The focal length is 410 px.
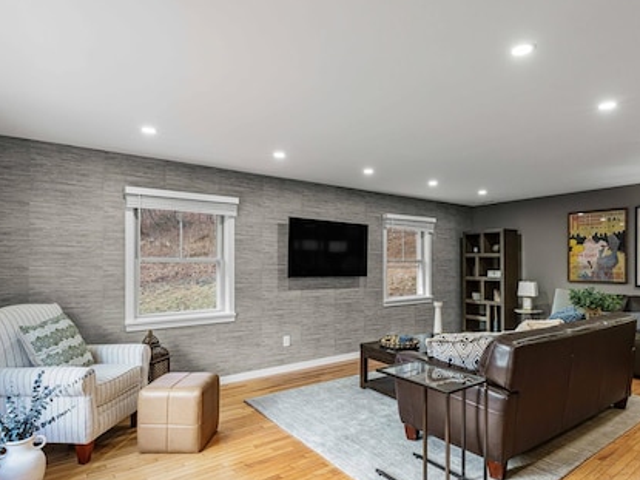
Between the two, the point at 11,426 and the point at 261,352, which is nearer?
the point at 11,426

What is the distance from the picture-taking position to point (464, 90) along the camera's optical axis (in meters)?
2.45

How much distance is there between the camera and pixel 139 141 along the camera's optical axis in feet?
12.1

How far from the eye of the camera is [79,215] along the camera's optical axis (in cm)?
386

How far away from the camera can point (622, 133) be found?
3138mm

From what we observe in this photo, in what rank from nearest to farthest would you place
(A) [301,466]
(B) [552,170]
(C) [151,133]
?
1. (A) [301,466]
2. (C) [151,133]
3. (B) [552,170]

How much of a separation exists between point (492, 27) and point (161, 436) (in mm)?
3124

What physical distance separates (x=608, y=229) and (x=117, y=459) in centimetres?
603

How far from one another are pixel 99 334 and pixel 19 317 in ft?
2.41

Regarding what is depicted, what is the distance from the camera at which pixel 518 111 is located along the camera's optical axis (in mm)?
2751

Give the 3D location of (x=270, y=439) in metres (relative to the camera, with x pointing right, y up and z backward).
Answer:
(-0.36, -1.50, -3.08)

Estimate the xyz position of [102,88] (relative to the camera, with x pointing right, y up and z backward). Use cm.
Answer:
(-127, 89, -261)

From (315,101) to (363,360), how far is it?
105 inches

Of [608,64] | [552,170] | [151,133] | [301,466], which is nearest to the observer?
[608,64]

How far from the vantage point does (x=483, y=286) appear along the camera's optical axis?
21.8 ft

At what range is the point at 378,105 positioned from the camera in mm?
2751

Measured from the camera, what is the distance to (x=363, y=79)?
237 centimetres

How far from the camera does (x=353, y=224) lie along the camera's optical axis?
18.4ft

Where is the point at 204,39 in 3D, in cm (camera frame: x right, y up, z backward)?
(-53, 93, -202)

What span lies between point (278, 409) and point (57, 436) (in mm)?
1616

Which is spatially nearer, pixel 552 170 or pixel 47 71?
pixel 47 71

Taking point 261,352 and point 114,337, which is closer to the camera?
point 114,337

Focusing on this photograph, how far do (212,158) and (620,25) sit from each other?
341cm
